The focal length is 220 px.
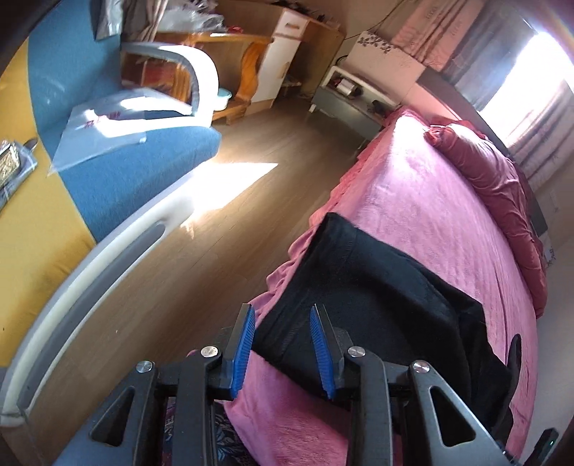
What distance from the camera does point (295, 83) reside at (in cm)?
132.5

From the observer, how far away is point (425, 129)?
0.899 m

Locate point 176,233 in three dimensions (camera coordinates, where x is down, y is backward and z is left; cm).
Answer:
(-5.2, -66.6, 34.7)

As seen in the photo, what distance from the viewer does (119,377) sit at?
16.10 inches

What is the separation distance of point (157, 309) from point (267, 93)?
50.83 inches

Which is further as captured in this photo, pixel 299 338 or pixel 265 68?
pixel 265 68

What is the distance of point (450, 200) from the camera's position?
0.472 metres

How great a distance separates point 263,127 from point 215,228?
76.2 centimetres

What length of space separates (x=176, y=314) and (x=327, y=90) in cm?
154.3

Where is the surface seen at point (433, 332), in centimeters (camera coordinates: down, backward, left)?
(9.7, -20.1, -17.7)

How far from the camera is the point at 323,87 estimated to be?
120.4cm

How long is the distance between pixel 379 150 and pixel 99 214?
75.2 centimetres

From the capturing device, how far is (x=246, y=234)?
75.4 centimetres

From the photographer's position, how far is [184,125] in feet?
1.451

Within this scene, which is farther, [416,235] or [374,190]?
[374,190]

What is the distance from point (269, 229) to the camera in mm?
794

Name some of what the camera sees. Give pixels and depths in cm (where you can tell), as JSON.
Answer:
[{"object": "dark red pillow", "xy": [502, 186]}, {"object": "pink blanket", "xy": [423, 201], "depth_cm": 39.3}, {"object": "wooden cabinet", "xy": [280, 60], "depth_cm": 90.1}, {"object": "bright window", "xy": [517, 93]}, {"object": "wooden floor", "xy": [229, 229], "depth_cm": 74.1}, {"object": "black pants", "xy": [380, 305], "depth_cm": 20.6}]

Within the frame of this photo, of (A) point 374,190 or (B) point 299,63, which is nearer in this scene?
(A) point 374,190
